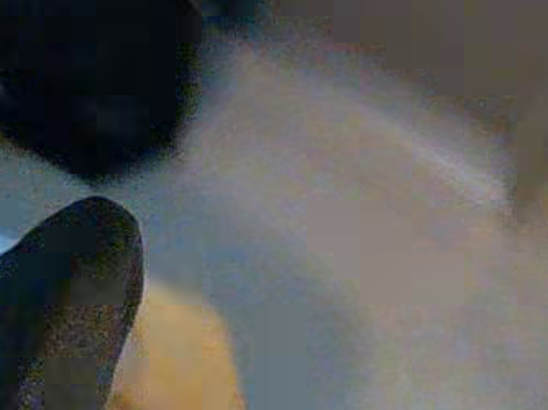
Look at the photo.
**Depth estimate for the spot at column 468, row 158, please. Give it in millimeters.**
890 mm

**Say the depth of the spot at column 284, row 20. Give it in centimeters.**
97.5 cm

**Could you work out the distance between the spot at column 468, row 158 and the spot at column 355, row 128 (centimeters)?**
15.8 cm

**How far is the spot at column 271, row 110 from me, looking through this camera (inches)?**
36.7 in

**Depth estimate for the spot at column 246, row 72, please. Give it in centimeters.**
97.7 cm

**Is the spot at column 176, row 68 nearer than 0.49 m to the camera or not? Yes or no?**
no

